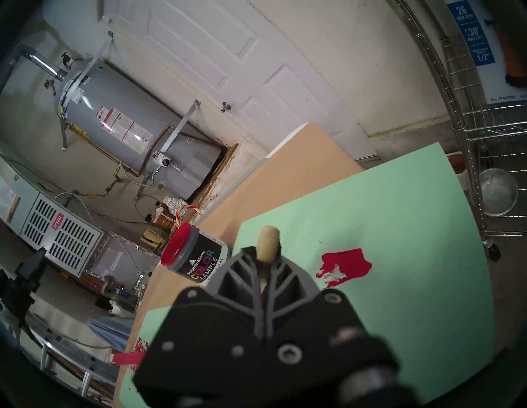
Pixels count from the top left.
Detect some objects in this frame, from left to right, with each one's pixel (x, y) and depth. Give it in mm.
- gray water heater: [114, 114], 1374 mm
- paint sample jar: [191, 253], 258 mm
- white door: [226, 48], 1011 mm
- green paper sheet: [426, 291], 99 mm

